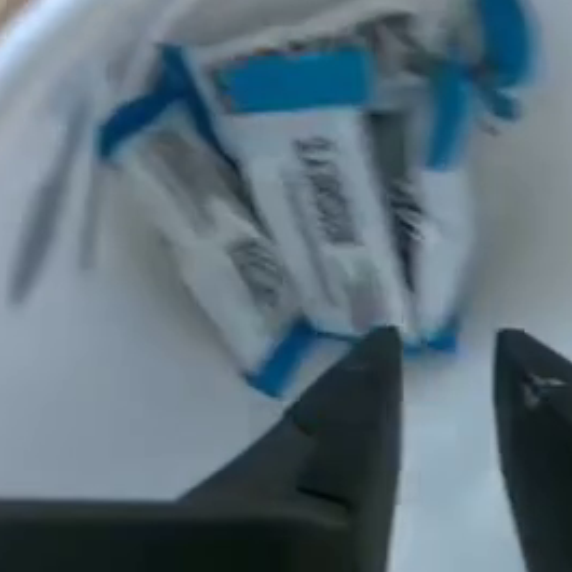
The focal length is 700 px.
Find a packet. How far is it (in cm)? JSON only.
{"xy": [296, 93], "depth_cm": 15.5}
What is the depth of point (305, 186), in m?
0.166
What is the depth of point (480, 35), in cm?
16.6
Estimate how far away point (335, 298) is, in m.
0.179
